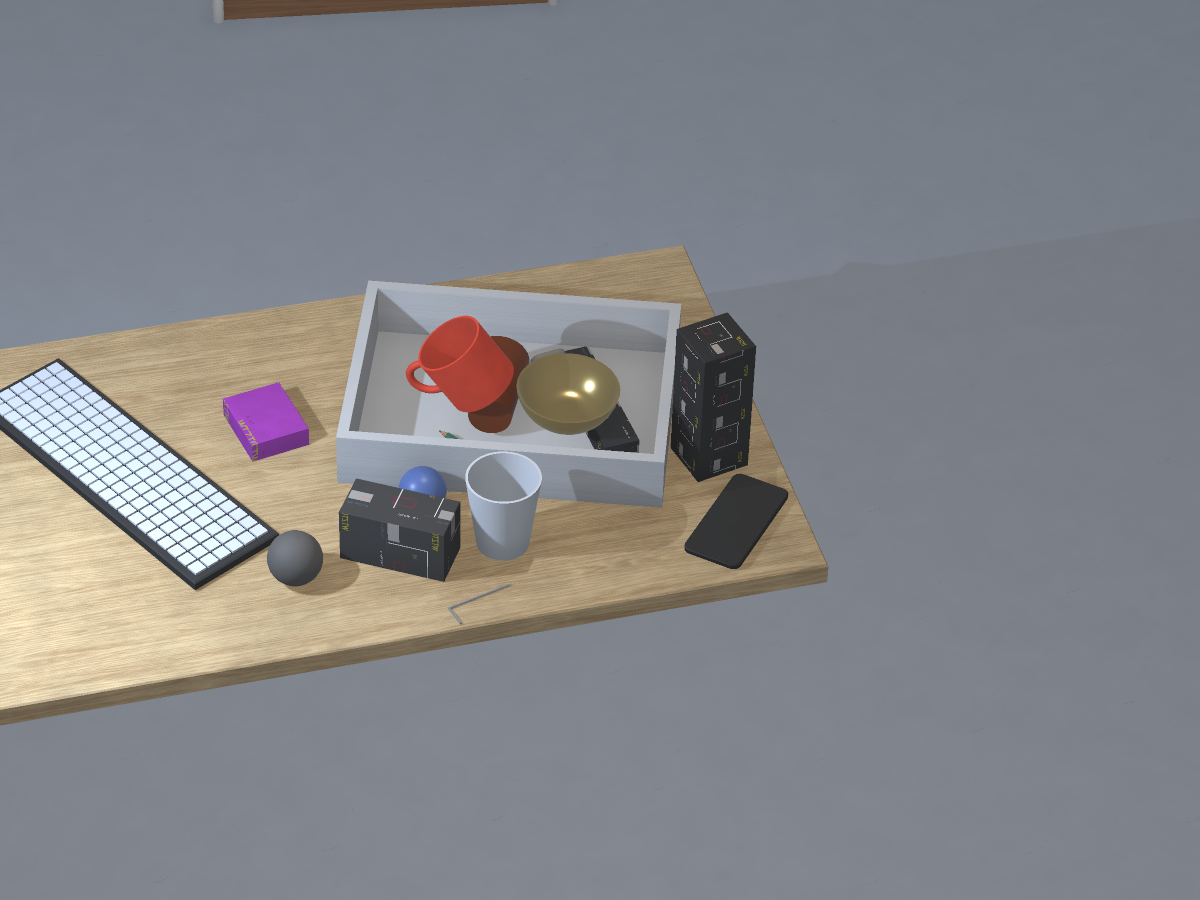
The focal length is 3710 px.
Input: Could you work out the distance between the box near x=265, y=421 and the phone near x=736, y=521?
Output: 0.60m
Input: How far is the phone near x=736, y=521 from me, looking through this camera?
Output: 4.51m
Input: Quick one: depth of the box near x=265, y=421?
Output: 4.59m
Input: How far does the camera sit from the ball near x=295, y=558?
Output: 4.38m
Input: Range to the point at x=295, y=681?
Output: 5.14m
